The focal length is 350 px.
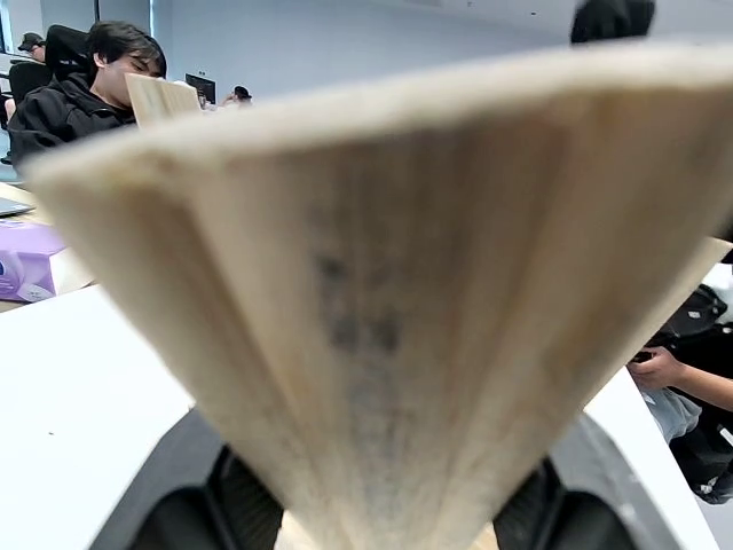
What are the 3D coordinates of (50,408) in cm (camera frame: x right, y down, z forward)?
(-25.2, 8.3, 26.6)

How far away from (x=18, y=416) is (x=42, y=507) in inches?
3.50

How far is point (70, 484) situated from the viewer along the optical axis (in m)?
0.222

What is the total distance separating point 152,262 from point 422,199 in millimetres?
30

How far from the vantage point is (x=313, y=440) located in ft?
0.189

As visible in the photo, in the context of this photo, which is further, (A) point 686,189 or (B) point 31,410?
(B) point 31,410

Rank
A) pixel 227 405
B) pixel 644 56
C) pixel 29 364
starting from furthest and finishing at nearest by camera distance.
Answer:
pixel 29 364
pixel 227 405
pixel 644 56

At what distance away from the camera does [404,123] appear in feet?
0.107

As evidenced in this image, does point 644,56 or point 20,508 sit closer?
point 644,56

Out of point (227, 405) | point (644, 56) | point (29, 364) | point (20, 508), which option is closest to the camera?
point (644, 56)

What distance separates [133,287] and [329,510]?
5.4 cm

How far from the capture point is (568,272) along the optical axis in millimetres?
39

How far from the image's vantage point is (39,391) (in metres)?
0.276

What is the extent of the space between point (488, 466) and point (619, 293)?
0.036 m

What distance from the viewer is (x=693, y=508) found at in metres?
0.315

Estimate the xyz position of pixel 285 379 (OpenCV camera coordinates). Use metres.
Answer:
(-0.013, 0.011, 0.050)

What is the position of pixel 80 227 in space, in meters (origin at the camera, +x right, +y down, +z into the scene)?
(-0.030, -0.008, 0.036)

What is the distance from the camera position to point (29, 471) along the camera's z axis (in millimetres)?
221

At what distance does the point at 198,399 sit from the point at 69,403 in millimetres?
314

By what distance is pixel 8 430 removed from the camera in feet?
0.793

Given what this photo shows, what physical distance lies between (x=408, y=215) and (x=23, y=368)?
40.2 centimetres

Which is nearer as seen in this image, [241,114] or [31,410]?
[241,114]

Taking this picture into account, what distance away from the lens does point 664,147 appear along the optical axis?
0.102 ft
